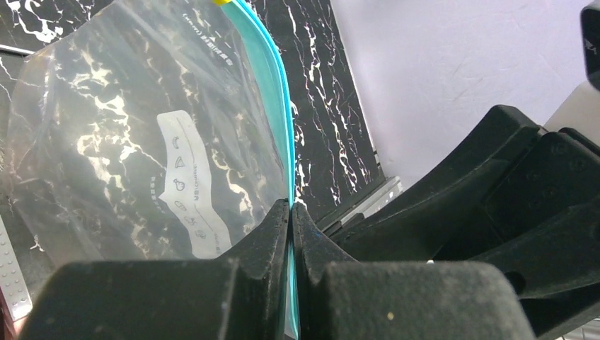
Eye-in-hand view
[INFO] nearer item, the spot at <315, 212> vs the spot at <218, 74>: The spot at <218, 74>
[INFO] spatial distance the spot at <460, 107> to the spot at <315, 212>: 0.367m
[INFO] the spot at <149, 176> observed depth: 0.339m
[INFO] the spot at <460, 107> depth (from camera): 0.611m
